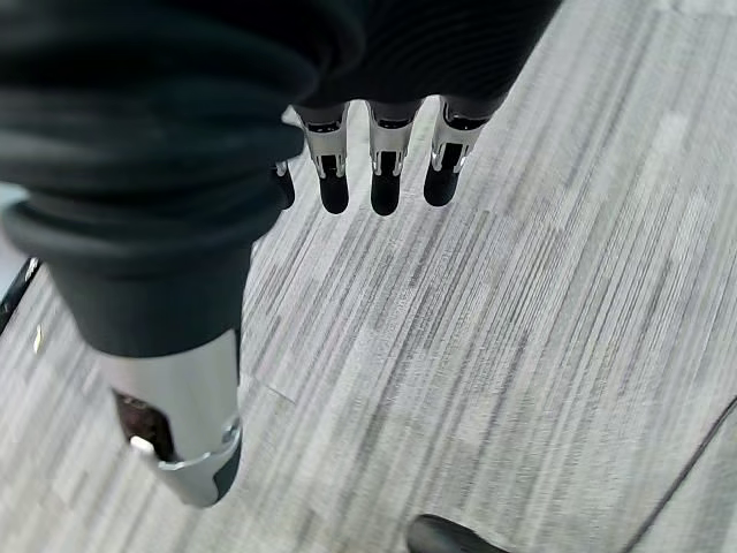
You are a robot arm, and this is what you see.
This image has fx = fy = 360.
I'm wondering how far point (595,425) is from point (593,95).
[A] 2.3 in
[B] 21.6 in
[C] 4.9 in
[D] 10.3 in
B
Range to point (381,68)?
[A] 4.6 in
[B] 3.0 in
B
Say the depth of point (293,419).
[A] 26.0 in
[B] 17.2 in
A
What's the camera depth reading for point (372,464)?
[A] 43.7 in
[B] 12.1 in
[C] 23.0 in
C
